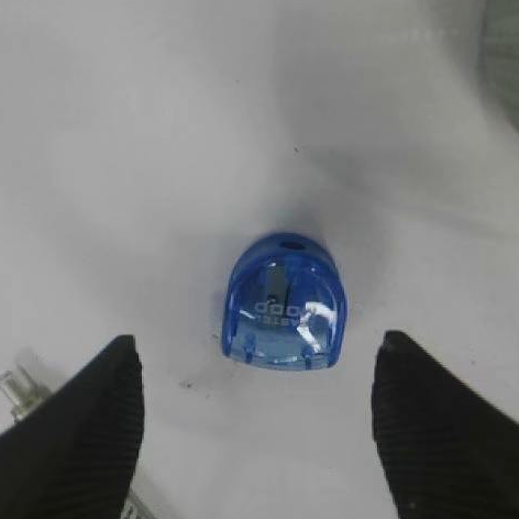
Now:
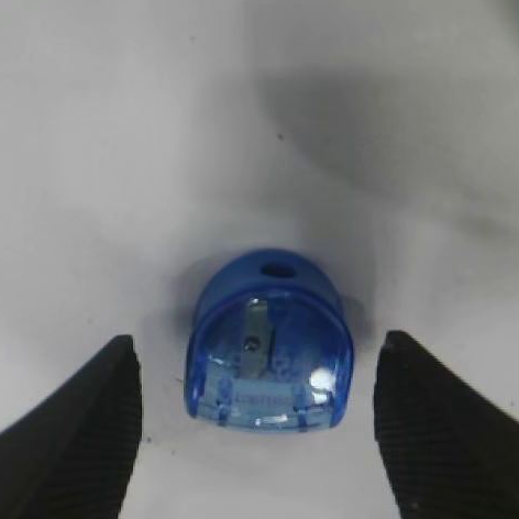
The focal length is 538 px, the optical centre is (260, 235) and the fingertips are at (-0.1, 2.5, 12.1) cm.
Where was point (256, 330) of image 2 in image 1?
[275, 288]
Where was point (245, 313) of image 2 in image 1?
[267, 274]
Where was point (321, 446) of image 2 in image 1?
[323, 383]
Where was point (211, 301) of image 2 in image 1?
[243, 266]
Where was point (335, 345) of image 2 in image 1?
[334, 302]
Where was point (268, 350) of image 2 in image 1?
[284, 301]
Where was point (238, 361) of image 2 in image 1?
[261, 309]
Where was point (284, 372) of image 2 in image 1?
[295, 318]
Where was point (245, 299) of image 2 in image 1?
[267, 263]
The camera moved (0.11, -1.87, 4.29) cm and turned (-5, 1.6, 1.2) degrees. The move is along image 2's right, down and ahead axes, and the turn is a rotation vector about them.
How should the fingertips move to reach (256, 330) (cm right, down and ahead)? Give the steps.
In image 1: (275, 288)
Lens distortion: small
Corrected for the turn = (275, 288) rotated by (5, -1.6, -1.2) degrees = (261, 241)
Shift in y = 241 − 330 = -89 px
Pixels from centre = 241 − 235 = 6 px
Depth = (focal length × move down − pixels from centre × move ahead) ÷ shift = (538 × (-1.87) − 6 × 4.29) ÷ (-89) = (-1006.06 − 25.74) ÷ (-89) = -1031.8 ÷ (-89) = 11.6 cm
Right of the camera = (x − centre x) × depth ÷ focal length = (256 − 260) × 11.6 ÷ 538 = -0.1 cm
Down from the camera = (y − centre y) × depth ÷ focal length = (330 − 235) × 11.6 ÷ 538 = 2.0 cm
From the fingertips = (right, down, depth) − fingertips = (-0.1, 2.0, 11.6) − (-0.1, 2.5, 12.1) = (0.0, -0.5, -0.5) cm
If I closed now, would that point be between the fingertips? yes
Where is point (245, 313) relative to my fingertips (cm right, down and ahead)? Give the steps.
In image 1: (267, 274)
Lens distortion: small
Corrected for the turn = (267, 274) rotated by (5, -1.6, -1.2) degrees = (252, 227)
Shift in y = 227 − 313 = -86 px
Pixels from centre = 227 − 235 = -8 px
Depth = (focal length × move down − pixels from centre × move ahead) ÷ shift = (538 × (-1.87) − (-8) × 4.29) ÷ (-86) = (-1006.06 − (-34.32)) ÷ (-86) = -971.74 ÷ (-86) = 11.3 cm
Right of the camera = (x − centre x) × depth ÷ focal length = (245 − 260) × 11.3 ÷ 538 = -0.3 cm
Down from the camera = (y − centre y) × depth ÷ focal length = (313 − 235) × 11.3 ÷ 538 = 1.6 cm
From the fingertips = (right, down, depth) − fingertips = (-0.3, 1.6, 11.3) − (-0.1, 2.5, 12.1) = (-0.2, -0.9, -0.8) cm
If I closed now, would that point be between the fingertips? maybe
